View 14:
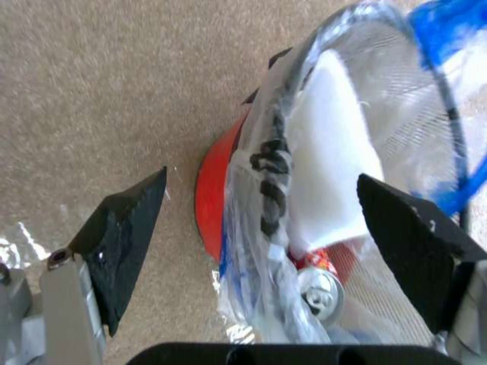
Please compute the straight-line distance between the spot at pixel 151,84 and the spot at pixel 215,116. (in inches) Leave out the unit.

4.1

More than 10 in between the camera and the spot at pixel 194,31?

Yes.

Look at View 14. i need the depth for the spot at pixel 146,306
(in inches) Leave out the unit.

14.7

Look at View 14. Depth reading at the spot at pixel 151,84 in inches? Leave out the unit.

14.5

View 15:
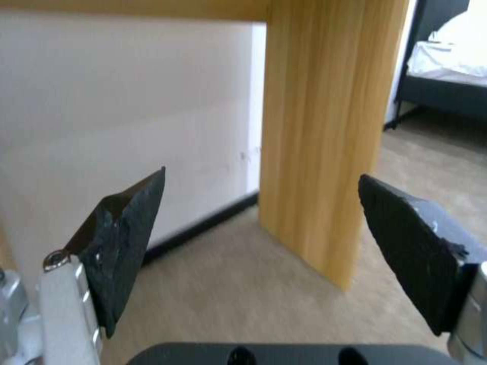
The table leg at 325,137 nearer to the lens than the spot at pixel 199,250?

Yes.

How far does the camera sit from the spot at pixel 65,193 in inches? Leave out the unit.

24.4

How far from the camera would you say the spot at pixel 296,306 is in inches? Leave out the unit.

29.1

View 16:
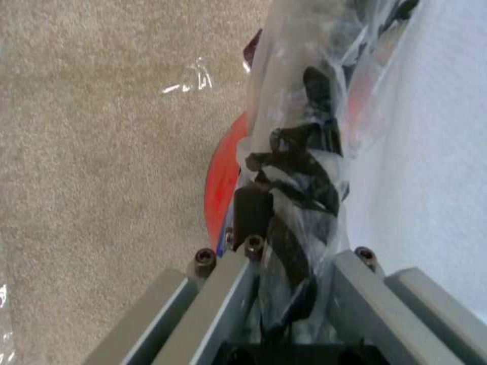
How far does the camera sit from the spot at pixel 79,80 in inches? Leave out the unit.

14.0

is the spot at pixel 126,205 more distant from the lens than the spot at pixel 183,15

No.

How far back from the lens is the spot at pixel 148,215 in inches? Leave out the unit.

14.6

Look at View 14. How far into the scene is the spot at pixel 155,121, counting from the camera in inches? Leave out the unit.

14.5

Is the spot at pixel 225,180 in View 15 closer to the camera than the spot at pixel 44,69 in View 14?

No.

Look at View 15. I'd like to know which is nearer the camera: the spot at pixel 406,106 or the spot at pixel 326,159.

spot at pixel 326,159

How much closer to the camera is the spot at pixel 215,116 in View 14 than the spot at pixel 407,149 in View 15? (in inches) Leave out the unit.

50.9

